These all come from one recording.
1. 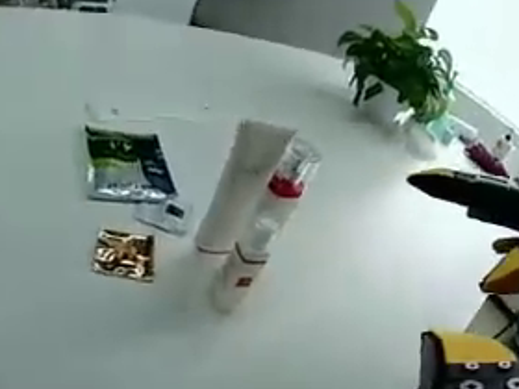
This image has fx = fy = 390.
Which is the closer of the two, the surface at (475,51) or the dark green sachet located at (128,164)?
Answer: Should be the dark green sachet located at (128,164).
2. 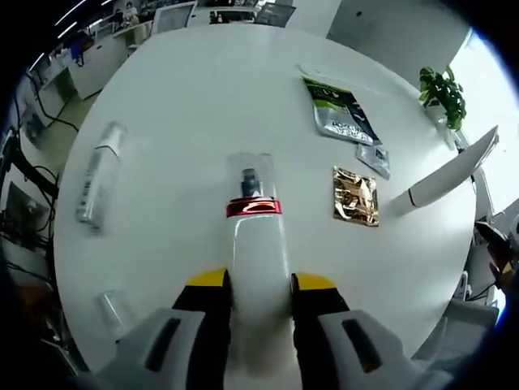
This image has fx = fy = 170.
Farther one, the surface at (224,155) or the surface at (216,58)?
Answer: The surface at (216,58).
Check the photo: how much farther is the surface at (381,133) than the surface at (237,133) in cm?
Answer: 6.3 cm farther.
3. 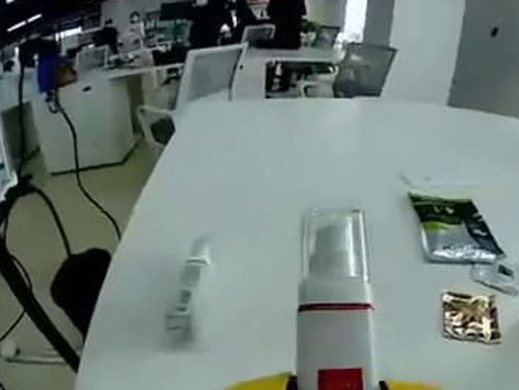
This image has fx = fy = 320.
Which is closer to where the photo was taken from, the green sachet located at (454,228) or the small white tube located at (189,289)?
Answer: It's the small white tube.
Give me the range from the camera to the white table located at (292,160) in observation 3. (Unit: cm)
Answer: 58.6 cm, roughly.
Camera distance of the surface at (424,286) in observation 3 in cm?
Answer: Somewhere near 30.1 cm.
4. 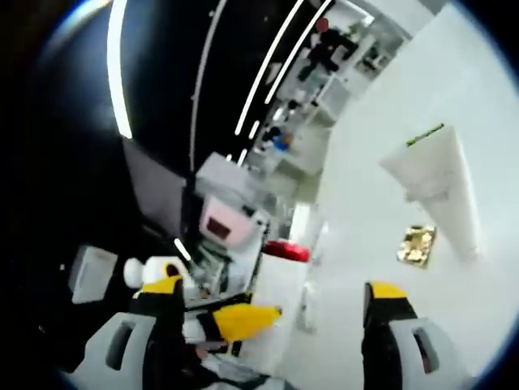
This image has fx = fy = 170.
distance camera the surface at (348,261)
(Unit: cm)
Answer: Estimated at 32.6 cm.
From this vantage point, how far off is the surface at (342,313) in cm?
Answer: Depth: 25.4 cm.
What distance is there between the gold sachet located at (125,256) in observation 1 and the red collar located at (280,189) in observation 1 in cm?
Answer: Best guess: 17.8 cm.
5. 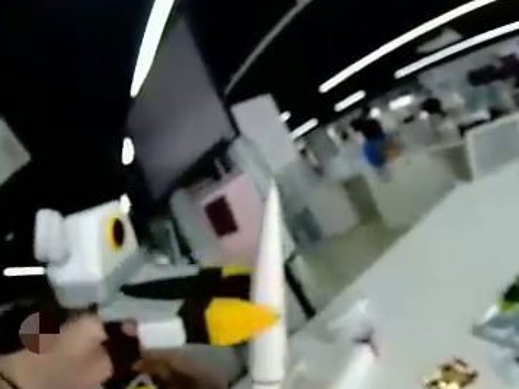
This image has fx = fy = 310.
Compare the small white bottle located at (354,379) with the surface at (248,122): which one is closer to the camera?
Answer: It's the small white bottle located at (354,379).
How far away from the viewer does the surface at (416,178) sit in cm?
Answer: I'd say 257.9 cm.
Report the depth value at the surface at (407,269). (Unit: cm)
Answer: 63.0 cm or so.
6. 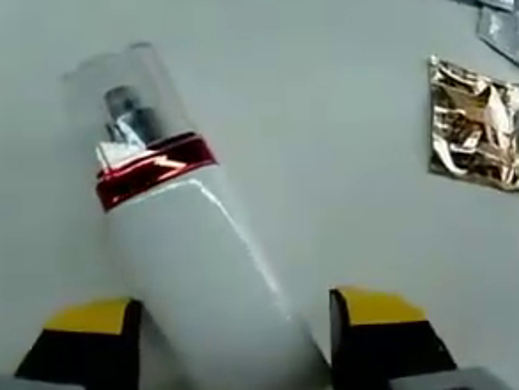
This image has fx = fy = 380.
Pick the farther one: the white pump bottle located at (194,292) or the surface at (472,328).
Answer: I'd go with the surface at (472,328).
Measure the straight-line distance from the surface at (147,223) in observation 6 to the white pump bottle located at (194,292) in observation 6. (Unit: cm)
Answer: Somewhere around 2.3 cm.
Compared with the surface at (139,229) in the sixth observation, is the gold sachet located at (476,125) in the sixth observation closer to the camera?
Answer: No.
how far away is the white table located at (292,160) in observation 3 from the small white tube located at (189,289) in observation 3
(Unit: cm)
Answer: Best guess: 35.8 cm.
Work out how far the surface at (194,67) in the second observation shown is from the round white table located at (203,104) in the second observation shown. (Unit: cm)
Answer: About 13.5 cm, straight-line.
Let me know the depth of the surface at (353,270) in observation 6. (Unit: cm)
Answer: 14.3 cm, roughly.
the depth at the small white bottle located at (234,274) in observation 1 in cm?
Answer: 36.5 cm.
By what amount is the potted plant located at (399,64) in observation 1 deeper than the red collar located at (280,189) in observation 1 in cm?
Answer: The potted plant located at (399,64) in observation 1 is 63.9 cm farther back.
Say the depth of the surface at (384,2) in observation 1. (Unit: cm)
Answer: 247.0 cm.
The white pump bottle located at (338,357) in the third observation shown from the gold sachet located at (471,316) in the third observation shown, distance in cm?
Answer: Somewhere around 25.4 cm.
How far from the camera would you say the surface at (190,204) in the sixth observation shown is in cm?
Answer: Maybe 10.4 cm.
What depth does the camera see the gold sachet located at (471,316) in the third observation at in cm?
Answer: Around 25.3 cm.
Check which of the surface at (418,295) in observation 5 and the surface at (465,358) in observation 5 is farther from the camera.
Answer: The surface at (418,295) in observation 5 is the more distant one.
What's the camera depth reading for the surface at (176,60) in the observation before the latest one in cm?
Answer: Approximately 70.2 cm.
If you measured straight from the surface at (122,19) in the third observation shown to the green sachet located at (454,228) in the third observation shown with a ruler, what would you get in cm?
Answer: Best guess: 521.3 cm.
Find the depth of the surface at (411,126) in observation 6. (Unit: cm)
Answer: It's roughly 16.0 cm from the lens.
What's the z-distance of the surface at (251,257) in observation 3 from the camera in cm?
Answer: Estimated at 36.4 cm.
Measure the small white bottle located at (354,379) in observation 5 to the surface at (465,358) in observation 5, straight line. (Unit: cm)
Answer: That's roughly 16.2 cm.
